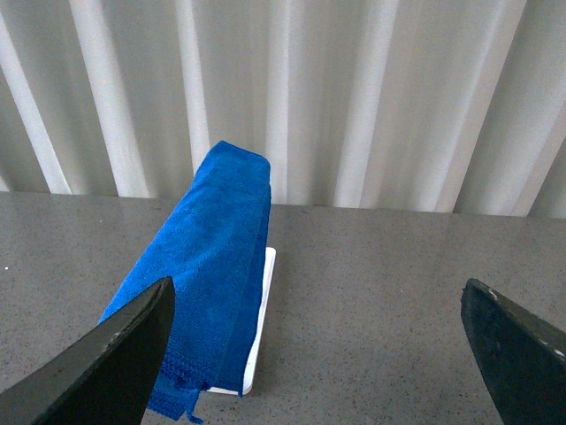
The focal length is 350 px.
[request] How far does the camera sit from the point at column 314, row 120?
[reply] about 62.5 centimetres
[request] how far away is the point at column 160, row 195 from the camera in this shot
[reply] about 73.3 centimetres
[request] What's the depth to the point at column 312, row 17?
[reply] about 52.5 centimetres
[request] what's the real distance the point at column 314, row 120 to the point at column 160, row 195
[reply] about 35.1 centimetres
[request] how much further back is the point at column 271, row 296 compared to the point at column 149, row 322
[reply] about 40.7 centimetres
[request] What depth does the camera see the point at column 501, row 107 at?
[reply] about 62.4 centimetres
[request] Depth reading at the point at column 450, row 28?
[reply] about 54.9 centimetres
